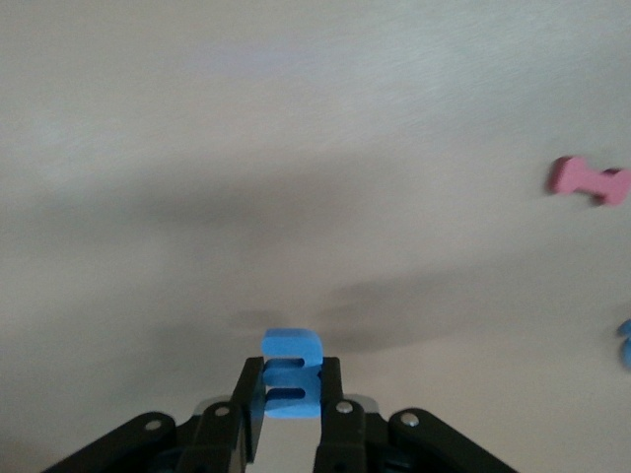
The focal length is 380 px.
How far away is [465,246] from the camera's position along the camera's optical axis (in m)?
0.176

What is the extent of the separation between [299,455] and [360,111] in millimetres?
182

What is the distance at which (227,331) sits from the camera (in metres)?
0.189

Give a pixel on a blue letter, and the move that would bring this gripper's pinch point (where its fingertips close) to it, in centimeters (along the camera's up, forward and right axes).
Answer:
[291,370], offset (1.1, -2.2, 0.1)

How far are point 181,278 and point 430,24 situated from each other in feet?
0.509

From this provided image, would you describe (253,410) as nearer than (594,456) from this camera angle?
Yes

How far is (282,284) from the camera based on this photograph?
0.182 m

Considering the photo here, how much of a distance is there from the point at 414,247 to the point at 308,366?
0.242 ft

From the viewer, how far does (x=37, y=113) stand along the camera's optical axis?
162 millimetres

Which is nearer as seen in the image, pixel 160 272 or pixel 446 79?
pixel 446 79

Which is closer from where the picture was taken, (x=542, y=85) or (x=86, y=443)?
(x=542, y=85)

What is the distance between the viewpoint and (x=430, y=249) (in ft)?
0.579

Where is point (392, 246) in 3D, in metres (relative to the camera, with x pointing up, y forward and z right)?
(-0.004, 0.176, 0.035)

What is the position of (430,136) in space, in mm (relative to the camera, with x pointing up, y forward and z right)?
(44, 163, 48)

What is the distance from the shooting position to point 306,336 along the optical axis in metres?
0.141

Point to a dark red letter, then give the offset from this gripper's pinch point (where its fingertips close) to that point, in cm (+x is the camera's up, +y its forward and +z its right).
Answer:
[589,179], offset (8.5, 0.1, 12.9)

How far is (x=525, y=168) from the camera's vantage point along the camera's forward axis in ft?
0.546

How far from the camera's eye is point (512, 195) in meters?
0.170
